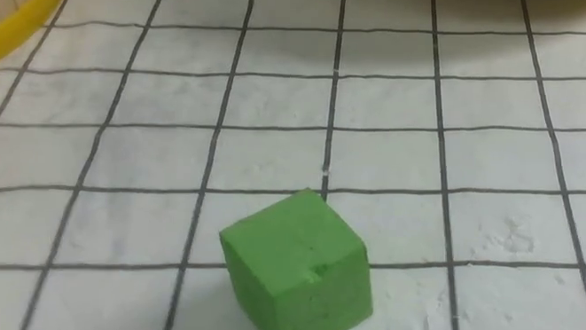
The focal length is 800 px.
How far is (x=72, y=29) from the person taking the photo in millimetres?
433

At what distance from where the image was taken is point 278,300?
0.789ft

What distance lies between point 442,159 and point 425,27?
0.106m

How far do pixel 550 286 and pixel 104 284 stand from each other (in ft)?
0.525

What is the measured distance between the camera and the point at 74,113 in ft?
1.238

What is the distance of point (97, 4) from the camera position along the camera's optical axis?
452 millimetres

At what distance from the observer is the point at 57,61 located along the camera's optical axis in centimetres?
41.0

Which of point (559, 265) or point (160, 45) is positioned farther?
point (160, 45)

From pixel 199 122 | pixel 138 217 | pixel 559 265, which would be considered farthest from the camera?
pixel 199 122

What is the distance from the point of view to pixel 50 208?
1.089 feet

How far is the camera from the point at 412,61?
393mm

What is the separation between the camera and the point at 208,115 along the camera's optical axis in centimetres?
37.1

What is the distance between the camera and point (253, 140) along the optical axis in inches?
13.97

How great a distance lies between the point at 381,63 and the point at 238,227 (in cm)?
16.1

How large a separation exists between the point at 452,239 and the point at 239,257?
8.9cm

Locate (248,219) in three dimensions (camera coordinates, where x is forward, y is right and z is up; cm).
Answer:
(26.5, -1.4, -1.8)

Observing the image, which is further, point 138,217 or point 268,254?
point 138,217

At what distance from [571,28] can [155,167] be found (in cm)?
22.1

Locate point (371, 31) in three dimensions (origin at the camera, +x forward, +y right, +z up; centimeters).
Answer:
(41.6, 4.1, 6.8)

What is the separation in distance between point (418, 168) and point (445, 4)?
0.136m

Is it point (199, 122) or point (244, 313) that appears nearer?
point (244, 313)

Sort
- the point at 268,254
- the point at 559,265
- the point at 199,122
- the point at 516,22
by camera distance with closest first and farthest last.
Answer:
the point at 268,254 → the point at 559,265 → the point at 199,122 → the point at 516,22

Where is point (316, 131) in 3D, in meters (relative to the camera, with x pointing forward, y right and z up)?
(0.356, 0.011, 0.015)
